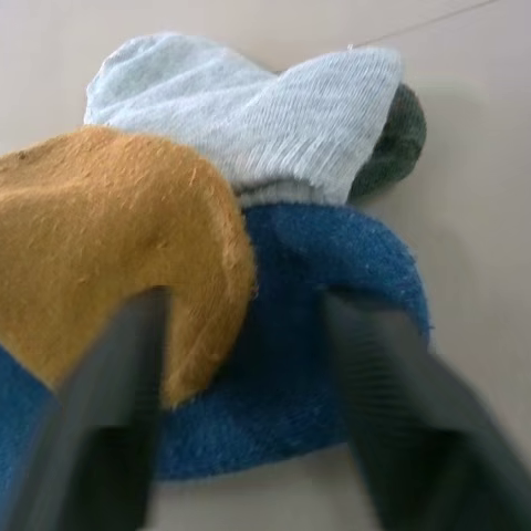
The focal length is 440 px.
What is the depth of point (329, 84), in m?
0.114
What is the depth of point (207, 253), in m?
0.106
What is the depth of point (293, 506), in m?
0.093
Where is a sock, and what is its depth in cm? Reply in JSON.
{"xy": [62, 227], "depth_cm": 12.1}
